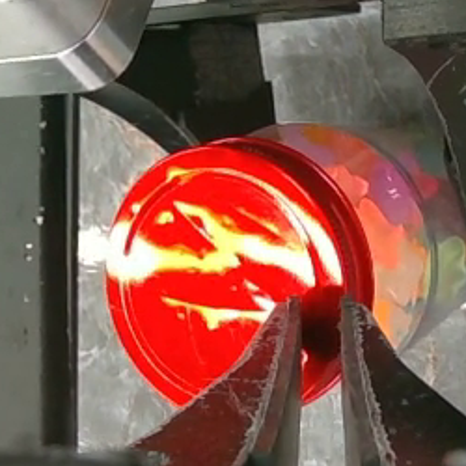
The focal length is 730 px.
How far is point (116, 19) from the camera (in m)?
0.110
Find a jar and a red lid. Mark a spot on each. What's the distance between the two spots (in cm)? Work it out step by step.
Jar: pixel (315, 213), depth ≈ 15.0 cm
Red lid: pixel (232, 228), depth ≈ 15.8 cm
Difference in the image plane ≈ 1.9 cm
Depth difference = 15.8 − 15.0 = 0.8 cm
Distance = √(difference in the image plane² + depth difference²) = √(1.9² + 0.8²) = 2.1 cm
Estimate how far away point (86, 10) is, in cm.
10.4
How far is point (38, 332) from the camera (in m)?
0.348
